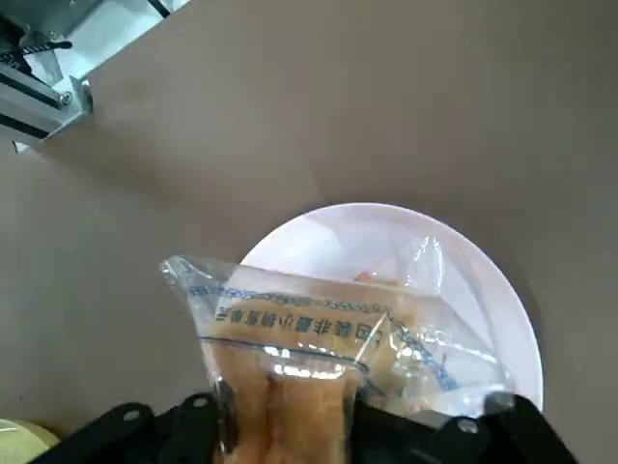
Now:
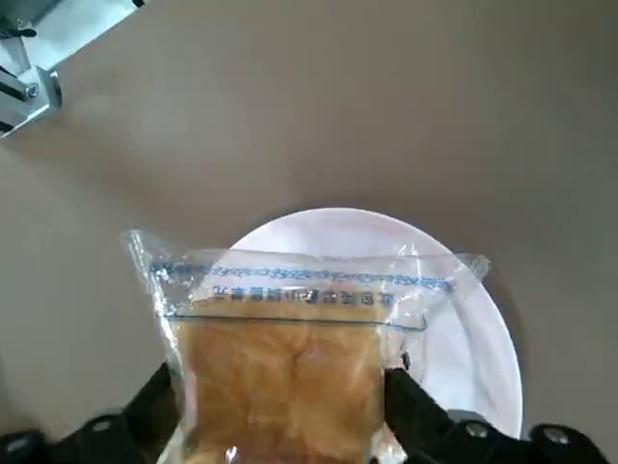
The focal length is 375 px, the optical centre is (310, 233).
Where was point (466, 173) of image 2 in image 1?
[483, 168]
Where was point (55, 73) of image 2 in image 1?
[86, 82]
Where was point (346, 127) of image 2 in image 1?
[365, 126]
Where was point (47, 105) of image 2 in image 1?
[80, 112]
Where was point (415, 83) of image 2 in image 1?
[432, 83]
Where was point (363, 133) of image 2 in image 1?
[382, 132]
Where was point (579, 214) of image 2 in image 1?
[595, 204]
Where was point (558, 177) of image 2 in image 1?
[573, 170]
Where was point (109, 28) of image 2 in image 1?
[136, 38]
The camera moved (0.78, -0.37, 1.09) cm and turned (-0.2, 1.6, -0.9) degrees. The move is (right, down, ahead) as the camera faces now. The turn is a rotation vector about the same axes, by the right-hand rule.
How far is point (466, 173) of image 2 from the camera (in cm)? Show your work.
In image 1: (483, 168)
Lens distortion: small
With the camera's turn undone = (483, 168) rotated by (0.2, -1.6, 0.9) degrees = (472, 170)
Parallax in x = 472 - 466 = 6 px, too small to triangulate
Estimated depth ≈ 20.7 cm
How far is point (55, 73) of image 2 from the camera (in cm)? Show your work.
In image 1: (86, 82)
Lens distortion: small
With the camera's turn undone = (86, 82) rotated by (0.2, -1.6, 0.9) degrees = (74, 74)
Parallax in x = 74 - 55 = 19 px
Pixels from centre = 74 - 310 = -236 px
Depth = (focal length · move right - pixels from centre · move ahead) / parallax = (375 · 0.78 - (-236) · 1.09) / 19 = (292.5 - (-257.24)) / 19 = 549.74 / 19 = 28.9 cm
